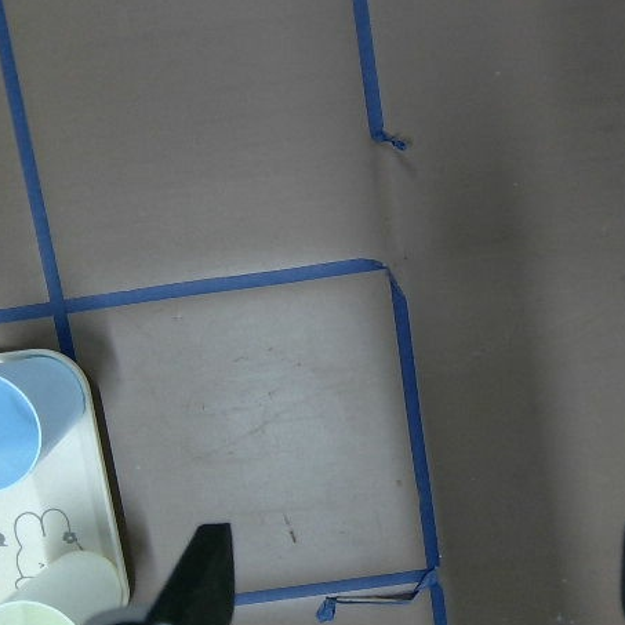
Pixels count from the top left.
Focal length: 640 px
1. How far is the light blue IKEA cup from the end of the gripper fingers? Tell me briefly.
The light blue IKEA cup lies roughly 40.4 cm from the fingertips.
